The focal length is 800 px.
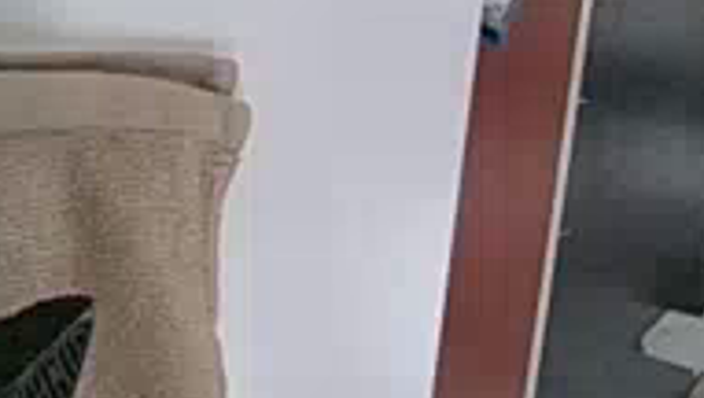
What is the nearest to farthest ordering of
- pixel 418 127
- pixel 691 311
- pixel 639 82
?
pixel 418 127 → pixel 639 82 → pixel 691 311

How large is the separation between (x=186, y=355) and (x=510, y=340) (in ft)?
9.225

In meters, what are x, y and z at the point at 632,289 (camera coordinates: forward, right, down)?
(4.140, 1.463, 0.465)

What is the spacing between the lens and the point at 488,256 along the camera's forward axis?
266.5cm

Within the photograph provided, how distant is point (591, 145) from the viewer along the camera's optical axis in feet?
10.573

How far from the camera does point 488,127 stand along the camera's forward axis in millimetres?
2449

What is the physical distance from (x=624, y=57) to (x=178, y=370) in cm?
342.6

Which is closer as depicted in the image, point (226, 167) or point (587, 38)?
point (226, 167)

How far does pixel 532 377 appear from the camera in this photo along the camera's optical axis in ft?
10.364

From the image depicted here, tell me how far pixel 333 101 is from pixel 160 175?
4.25 inches

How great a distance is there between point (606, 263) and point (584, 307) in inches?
11.31

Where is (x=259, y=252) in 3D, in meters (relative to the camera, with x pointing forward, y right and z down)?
(0.319, -0.035, 0.020)

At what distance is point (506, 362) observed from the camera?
296.1 cm

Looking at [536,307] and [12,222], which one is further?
[536,307]

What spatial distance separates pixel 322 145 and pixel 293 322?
75mm

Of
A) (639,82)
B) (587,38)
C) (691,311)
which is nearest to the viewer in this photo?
(587,38)

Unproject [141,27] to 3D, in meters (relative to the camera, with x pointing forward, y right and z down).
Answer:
(0.249, -0.065, -0.054)

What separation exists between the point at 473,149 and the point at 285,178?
2.122m

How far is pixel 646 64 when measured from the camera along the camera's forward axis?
3665 mm

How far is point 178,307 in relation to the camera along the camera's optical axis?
0.837ft

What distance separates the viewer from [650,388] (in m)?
4.876

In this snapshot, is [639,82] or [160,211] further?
[639,82]

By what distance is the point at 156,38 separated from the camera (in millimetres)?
255
